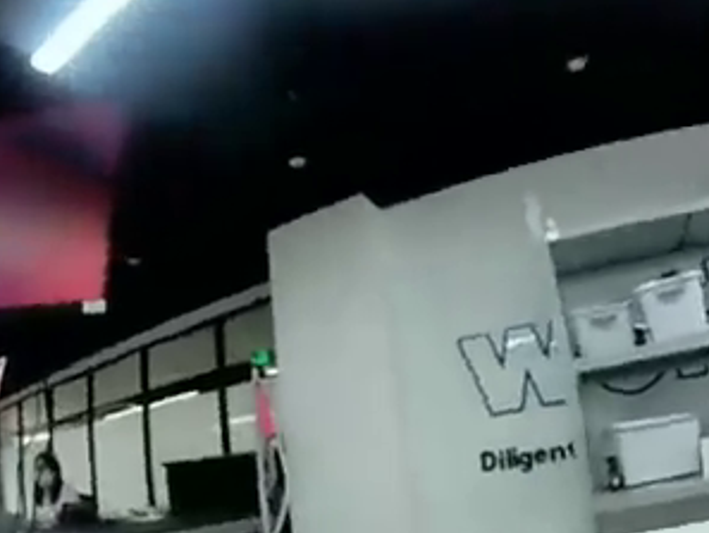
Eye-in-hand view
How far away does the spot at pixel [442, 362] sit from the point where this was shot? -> roughly 275.0 centimetres
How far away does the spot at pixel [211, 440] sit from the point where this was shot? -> roughly 392.2 centimetres
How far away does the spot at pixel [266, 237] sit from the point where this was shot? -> roughly 370.4 centimetres
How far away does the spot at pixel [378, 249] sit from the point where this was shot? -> roughly 307.2 centimetres
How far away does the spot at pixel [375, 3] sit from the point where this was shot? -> roughly 192.7 centimetres
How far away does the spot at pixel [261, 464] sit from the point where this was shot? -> roughly 269.4 centimetres
